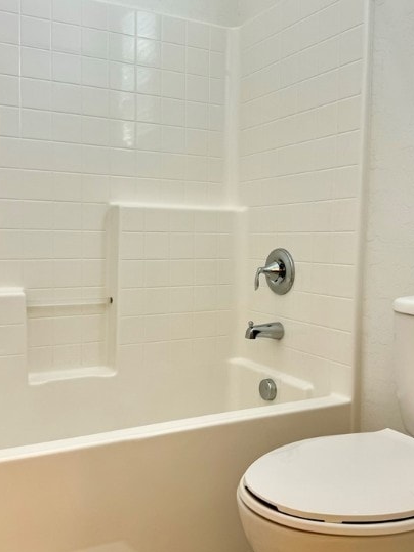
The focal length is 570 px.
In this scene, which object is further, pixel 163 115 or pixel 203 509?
pixel 163 115

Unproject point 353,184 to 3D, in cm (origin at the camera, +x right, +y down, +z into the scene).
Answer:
(45, -28, 176)

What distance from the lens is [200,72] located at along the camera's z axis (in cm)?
223

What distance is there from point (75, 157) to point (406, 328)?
1.27 metres

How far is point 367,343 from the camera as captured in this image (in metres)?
1.77

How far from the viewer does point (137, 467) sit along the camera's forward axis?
145cm

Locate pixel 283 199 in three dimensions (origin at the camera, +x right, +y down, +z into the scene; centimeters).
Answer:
(27, -28, 206)

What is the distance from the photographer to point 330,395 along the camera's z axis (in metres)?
1.83

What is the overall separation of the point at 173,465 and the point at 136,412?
632 millimetres

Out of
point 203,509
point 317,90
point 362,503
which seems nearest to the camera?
point 362,503

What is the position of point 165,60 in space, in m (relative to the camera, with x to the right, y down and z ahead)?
(-0.16, -0.82, 2.16)

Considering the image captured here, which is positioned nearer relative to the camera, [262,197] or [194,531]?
[194,531]

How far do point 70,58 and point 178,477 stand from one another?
1.44 meters

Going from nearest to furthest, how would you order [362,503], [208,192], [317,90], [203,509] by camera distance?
[362,503]
[203,509]
[317,90]
[208,192]

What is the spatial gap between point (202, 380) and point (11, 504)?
101 centimetres

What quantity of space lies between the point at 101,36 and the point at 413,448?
1.68 m

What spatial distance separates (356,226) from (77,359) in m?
1.08

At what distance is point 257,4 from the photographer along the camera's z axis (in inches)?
88.0

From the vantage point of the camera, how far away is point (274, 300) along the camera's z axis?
210 centimetres

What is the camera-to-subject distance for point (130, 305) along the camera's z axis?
208 centimetres

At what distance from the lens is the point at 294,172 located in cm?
200

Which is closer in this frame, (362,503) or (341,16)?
(362,503)

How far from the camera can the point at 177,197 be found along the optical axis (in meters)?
2.21
